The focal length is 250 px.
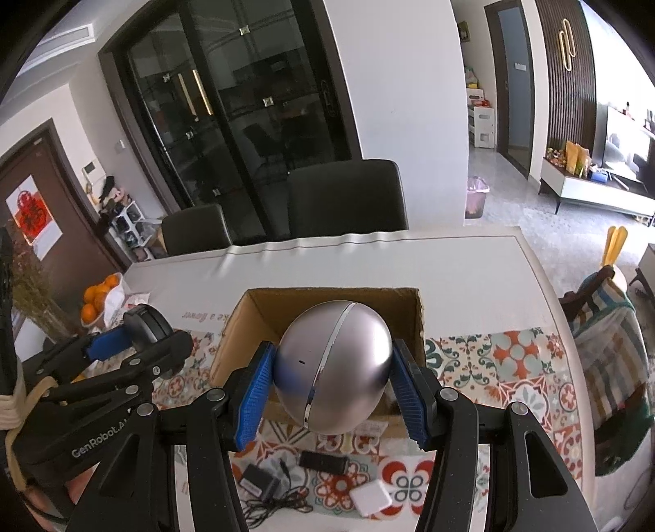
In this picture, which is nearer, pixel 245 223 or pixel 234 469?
pixel 234 469

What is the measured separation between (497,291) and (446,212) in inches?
45.77

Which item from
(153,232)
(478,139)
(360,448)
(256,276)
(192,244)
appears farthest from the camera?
(478,139)

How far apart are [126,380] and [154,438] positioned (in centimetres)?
5.8

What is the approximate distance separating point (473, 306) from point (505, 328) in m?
0.075

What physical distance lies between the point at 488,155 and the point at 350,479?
351.1cm

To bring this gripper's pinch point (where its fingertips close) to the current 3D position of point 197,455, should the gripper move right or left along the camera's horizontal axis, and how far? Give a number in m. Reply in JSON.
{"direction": "left", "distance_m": 0.035}

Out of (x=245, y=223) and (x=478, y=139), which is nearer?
(x=245, y=223)

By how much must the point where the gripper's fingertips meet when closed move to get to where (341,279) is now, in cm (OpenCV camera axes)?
(2.1, -4.1, 40.2)

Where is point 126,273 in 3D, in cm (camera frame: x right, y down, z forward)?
(-91.1, -3.8, 85.2)

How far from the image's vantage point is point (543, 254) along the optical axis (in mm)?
1283

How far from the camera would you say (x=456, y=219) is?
143.3 cm

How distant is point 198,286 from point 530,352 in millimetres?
780

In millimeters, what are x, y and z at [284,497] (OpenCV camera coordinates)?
(-67, 306, 257)

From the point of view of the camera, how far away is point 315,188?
751 millimetres

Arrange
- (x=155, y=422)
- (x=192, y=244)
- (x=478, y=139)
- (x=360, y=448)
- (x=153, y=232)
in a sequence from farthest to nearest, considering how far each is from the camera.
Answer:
(x=478, y=139), (x=153, y=232), (x=192, y=244), (x=360, y=448), (x=155, y=422)

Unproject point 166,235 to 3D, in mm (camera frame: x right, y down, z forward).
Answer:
(-658, -187, 838)

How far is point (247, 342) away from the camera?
334 mm

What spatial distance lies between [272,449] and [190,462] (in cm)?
35.1

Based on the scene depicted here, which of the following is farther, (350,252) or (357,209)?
(357,209)

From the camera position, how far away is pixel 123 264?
5.727 feet

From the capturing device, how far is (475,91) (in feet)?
7.579

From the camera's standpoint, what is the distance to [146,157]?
1347mm

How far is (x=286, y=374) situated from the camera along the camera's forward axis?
0.099 metres

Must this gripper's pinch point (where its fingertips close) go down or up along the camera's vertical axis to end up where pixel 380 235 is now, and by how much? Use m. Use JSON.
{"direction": "up", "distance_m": 0.150}

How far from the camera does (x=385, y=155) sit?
122.0cm

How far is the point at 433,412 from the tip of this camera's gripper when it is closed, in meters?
0.070
